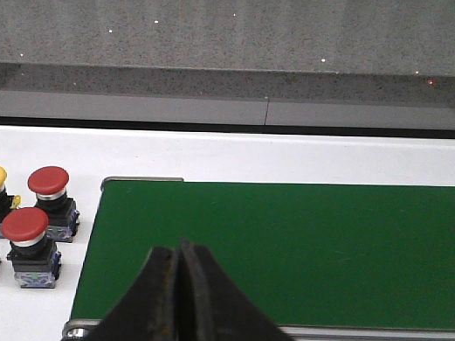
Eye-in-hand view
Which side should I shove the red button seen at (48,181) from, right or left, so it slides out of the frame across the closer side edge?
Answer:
Right.
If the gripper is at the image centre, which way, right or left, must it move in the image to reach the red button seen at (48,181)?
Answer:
Left.
